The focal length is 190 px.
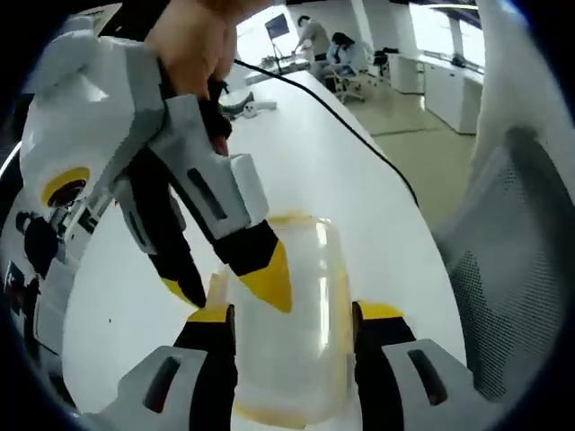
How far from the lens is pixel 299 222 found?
0.869ft

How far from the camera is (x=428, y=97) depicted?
1.778 m

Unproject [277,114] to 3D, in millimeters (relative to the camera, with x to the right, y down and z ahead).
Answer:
(-52, -353, 595)

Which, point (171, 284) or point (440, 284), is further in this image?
point (440, 284)

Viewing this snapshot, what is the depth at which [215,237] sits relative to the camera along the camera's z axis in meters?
0.079

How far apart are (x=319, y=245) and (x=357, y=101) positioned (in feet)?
10.103

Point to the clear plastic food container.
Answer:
(289, 359)

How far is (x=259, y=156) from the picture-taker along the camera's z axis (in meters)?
0.421

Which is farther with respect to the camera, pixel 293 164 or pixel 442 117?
pixel 442 117

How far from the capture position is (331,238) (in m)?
0.238

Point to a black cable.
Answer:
(358, 136)

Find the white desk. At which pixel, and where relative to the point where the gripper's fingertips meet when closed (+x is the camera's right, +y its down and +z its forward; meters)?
(332, 171), offset (0.073, -0.129, 0.197)

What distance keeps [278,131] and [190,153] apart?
0.469 metres

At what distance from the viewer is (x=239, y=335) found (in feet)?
0.597

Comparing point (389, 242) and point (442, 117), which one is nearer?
point (389, 242)

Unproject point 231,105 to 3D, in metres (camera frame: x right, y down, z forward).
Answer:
(-0.262, -0.477, 0.693)

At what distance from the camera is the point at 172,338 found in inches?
7.40

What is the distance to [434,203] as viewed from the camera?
109.3 centimetres

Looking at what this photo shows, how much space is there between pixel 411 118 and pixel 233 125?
7.532 feet

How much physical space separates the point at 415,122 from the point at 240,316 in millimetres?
2575
